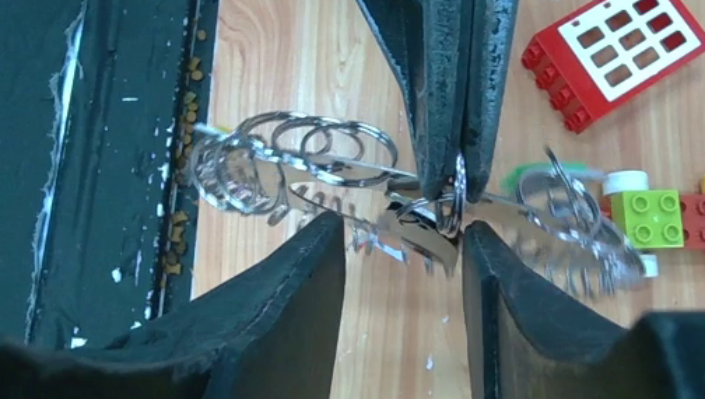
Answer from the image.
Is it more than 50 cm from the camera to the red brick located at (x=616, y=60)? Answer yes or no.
no
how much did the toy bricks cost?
can't tell from a photo
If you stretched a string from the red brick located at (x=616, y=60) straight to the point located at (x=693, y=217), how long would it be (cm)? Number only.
10.2
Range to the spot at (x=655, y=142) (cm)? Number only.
36.4
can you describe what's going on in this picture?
a dark gripper is holding a tangle of shiny metal rings and flat metal pieces above a light wood-look surface. some colorful plastic toy bricks sit off to the right, and there's a scuffed dark surface along the left.
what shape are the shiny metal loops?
round, like rings
